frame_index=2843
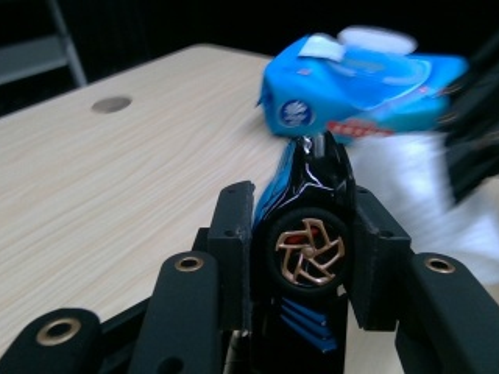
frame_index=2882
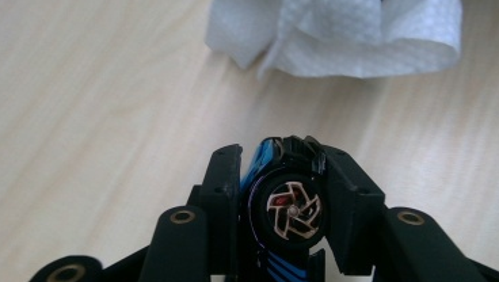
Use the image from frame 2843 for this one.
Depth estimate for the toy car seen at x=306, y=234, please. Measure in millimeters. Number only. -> 81
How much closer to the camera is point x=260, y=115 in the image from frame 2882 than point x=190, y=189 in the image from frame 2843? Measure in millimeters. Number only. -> 132
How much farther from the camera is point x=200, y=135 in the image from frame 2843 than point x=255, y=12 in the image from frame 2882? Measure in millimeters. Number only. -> 228
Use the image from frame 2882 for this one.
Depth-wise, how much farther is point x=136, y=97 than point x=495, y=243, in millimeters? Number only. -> 62
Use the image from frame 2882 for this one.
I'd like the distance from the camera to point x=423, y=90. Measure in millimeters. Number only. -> 155
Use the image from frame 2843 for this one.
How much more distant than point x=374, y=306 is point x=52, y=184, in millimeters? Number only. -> 244
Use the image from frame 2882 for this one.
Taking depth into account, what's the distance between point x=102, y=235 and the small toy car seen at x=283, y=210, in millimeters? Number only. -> 123
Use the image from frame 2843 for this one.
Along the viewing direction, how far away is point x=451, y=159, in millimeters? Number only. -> 130
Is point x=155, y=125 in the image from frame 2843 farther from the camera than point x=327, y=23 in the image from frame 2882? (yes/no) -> Yes
